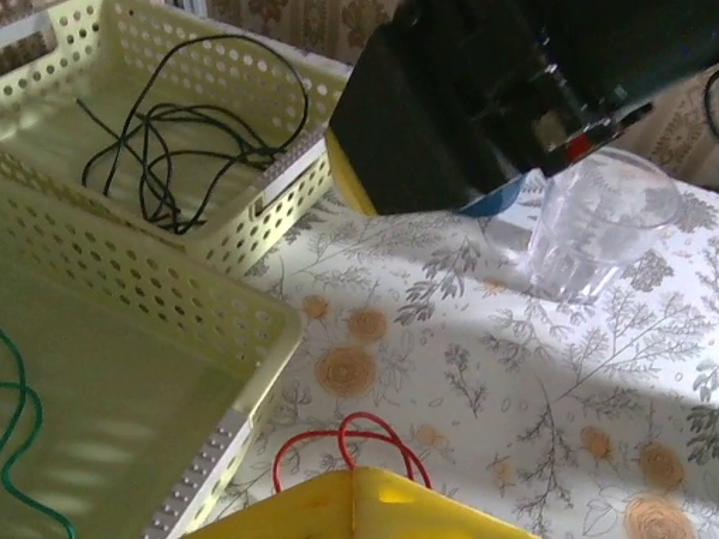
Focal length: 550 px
**Question:** Please tell me whether the surface at (698, 388) or the surface at (120, 116) is farther from the camera.
**Answer:** the surface at (120, 116)

**Question:** Please tell me whether the surface at (692, 52) or the surface at (43, 263) is farther from the camera.
**Answer:** the surface at (43, 263)

**Question:** Please tell me whether the surface at (688, 126) or the bench at pixel (565, 425) is farther from the camera.
**Answer:** the surface at (688, 126)

**Question:** Please tell me whether the surface at (473, 347) or the surface at (437, 488) is farther from the camera.
**Answer:** the surface at (473, 347)

**Question:** Distance between the surface at (698, 388) and the bench at pixel (565, 425) please
**Answer:** approximately 10.5 cm

**Question:** Measure the surface at (692, 52) to the surface at (120, 116), straight line.
**Answer:** approximately 48.4 cm

**Question:** What's the distance between the surface at (688, 126) and the surface at (473, 347)?
**Answer:** approximately 35.5 cm

